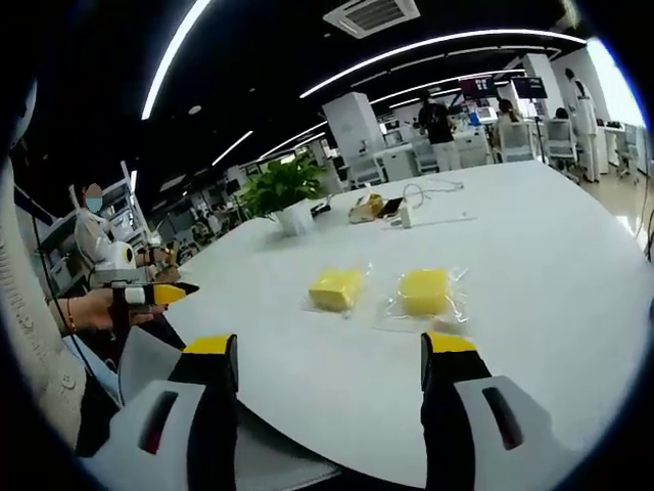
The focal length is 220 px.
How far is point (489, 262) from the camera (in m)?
0.319
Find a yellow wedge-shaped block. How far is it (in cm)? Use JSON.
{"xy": [334, 292], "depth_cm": 38.4}
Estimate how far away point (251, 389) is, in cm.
27.3
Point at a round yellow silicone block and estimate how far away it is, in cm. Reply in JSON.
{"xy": [423, 286], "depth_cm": 30.1}
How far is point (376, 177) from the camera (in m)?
3.268
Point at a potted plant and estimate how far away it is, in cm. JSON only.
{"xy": [280, 191], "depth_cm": 77.6}
